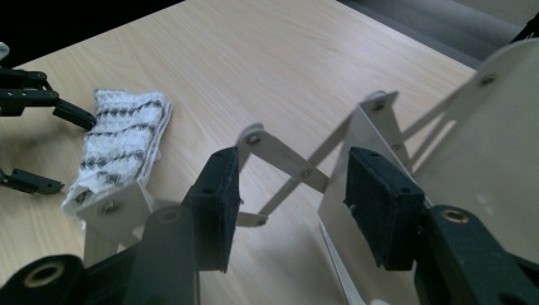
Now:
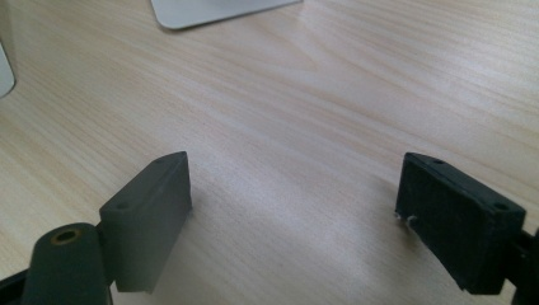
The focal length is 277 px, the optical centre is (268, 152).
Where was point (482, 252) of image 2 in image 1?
on the gripper
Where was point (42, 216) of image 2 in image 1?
out of view
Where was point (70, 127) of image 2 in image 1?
out of view
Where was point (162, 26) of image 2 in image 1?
out of view
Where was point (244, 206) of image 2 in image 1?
out of view
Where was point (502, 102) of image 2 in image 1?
out of view
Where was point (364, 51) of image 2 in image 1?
out of view
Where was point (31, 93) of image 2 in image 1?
out of view
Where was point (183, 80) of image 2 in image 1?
out of view
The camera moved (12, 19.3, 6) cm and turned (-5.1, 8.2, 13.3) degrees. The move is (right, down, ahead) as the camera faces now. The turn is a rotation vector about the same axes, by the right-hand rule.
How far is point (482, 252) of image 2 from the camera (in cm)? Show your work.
Match in image 1: it moves with the camera, so can't triangulate
Depth by eye: about 6.2 cm
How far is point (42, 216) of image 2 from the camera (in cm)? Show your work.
Match in image 1: out of view, so can't triangulate
Depth by eye: about 10.2 cm
